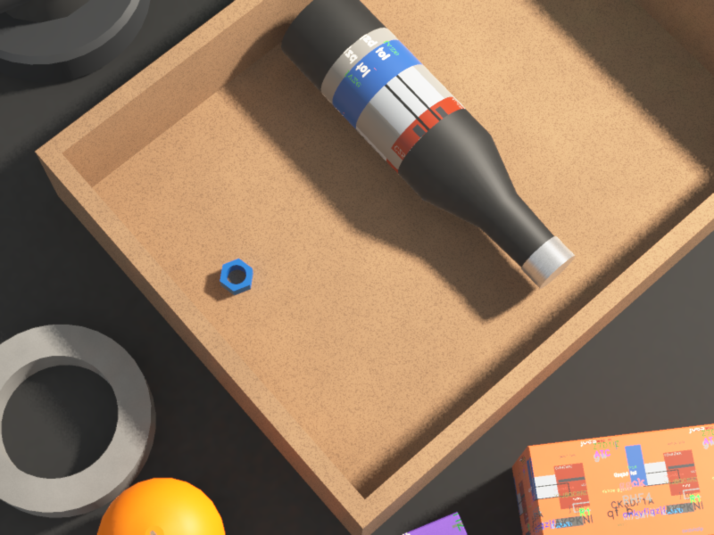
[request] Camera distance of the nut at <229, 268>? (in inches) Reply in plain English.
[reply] Maybe 34.7 inches.
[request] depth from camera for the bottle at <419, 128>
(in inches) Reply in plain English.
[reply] Depth: 33.8 inches.
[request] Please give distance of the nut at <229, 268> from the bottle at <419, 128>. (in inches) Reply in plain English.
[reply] 5.9 inches
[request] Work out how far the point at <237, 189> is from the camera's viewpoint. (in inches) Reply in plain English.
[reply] Approximately 35.7 inches.
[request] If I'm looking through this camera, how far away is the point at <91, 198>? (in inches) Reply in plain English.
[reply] Roughly 32.5 inches from the viewpoint.
